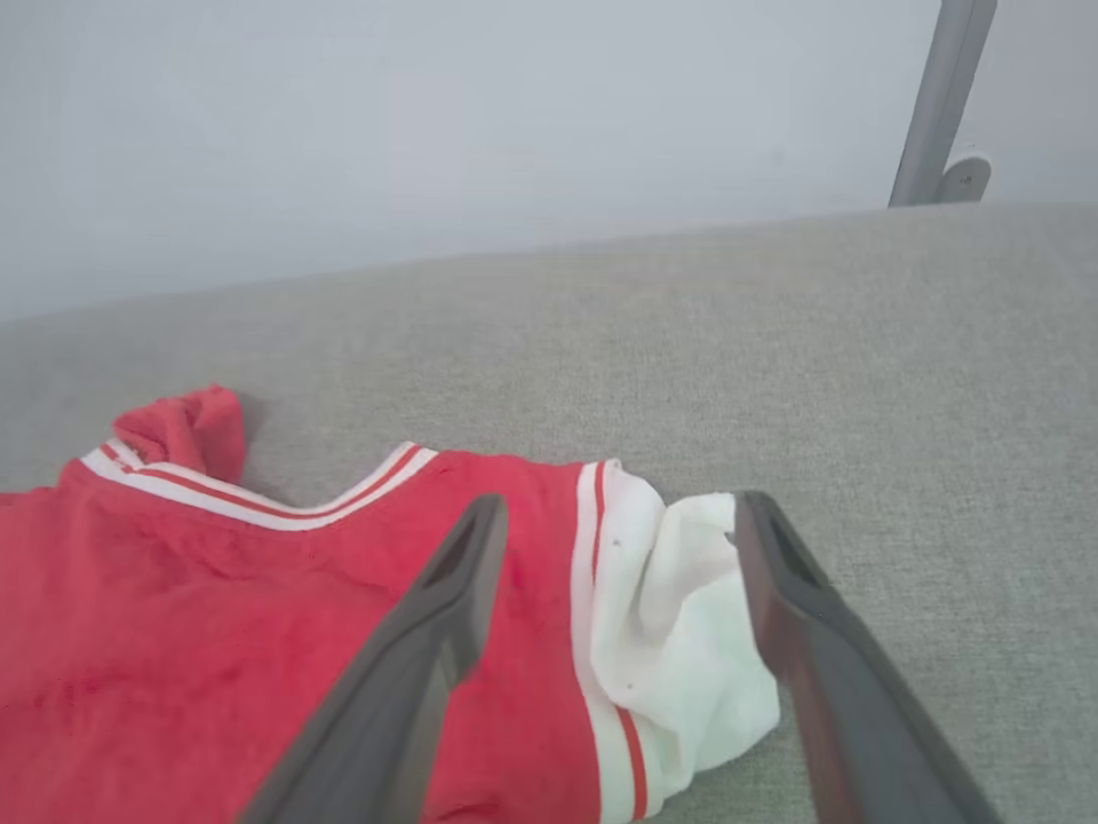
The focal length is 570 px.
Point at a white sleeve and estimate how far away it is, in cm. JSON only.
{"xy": [682, 673], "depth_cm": 16.2}
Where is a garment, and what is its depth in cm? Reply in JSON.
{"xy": [168, 604], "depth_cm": 19.4}
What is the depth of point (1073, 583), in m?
0.193
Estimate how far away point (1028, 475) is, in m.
0.219
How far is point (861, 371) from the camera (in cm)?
25.9
